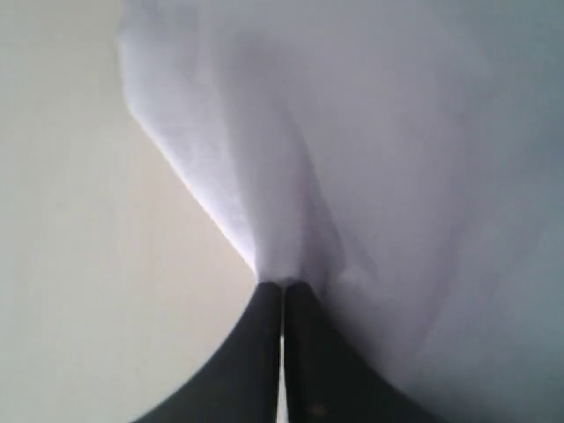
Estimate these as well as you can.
[request] Tell me how far it is between pixel [466, 57] and pixel [367, 370].
1) 101 mm 2) 41 mm 3) 65 mm 4) 26 mm
[reply] 1)
[request] Tell me how far it is between pixel [159, 363] and pixel [459, 264].
1) 106 mm 2) 492 mm 3) 228 mm 4) 49 mm
[reply] 1)
[request] Tell me how far it is between pixel [223, 40] and pixel [374, 14].
1) 49 mm 2) 27 mm
[reply] 1)
[request] So how far away from us is pixel [263, 290] in this picture?
1) 185 mm 2) 110 mm
[reply] 2)
[request] Need depth of pixel [367, 370] from the camera.
1) 495 mm 2) 142 mm 3) 266 mm 4) 76 mm
[reply] 4)
[request] I'd like the distance from the camera to pixel [466, 57].
1) 133 mm 2) 90 mm
[reply] 1)
